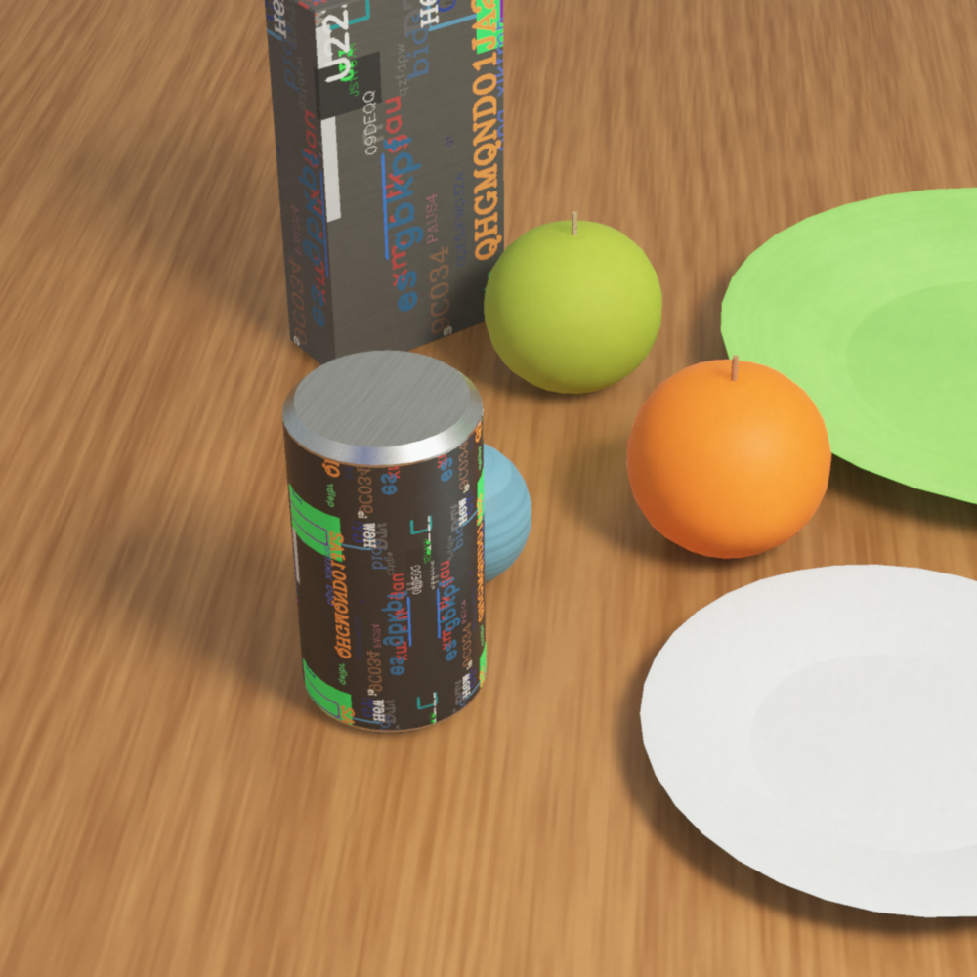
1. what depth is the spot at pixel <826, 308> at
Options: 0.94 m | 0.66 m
0.94 m
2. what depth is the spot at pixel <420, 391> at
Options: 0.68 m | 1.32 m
0.68 m
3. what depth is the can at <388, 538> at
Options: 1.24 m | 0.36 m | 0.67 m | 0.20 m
0.67 m
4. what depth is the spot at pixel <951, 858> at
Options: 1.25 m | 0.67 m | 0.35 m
0.67 m
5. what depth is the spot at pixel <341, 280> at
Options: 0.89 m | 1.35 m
0.89 m
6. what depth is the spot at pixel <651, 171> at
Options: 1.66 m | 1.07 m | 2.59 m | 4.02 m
1.07 m
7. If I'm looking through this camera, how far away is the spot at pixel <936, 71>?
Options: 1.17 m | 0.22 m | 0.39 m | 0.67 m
1.17 m
